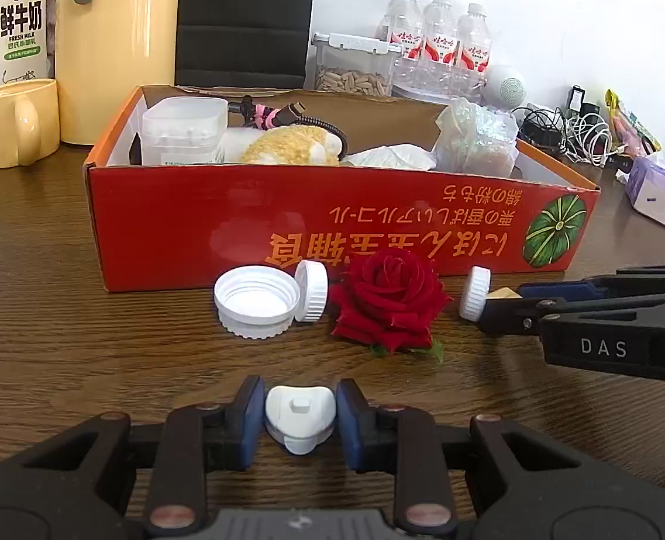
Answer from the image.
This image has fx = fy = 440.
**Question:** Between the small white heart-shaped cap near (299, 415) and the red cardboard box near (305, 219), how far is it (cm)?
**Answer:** 10.6

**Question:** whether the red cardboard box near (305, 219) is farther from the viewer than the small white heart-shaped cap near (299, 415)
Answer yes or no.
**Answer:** yes

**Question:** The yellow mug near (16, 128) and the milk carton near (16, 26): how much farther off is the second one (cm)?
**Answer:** 6.1

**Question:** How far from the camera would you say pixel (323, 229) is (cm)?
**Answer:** 22.2

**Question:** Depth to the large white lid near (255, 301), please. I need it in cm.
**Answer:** 19.9

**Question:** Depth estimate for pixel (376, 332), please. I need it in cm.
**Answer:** 19.7

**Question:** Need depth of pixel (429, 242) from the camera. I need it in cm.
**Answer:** 24.9

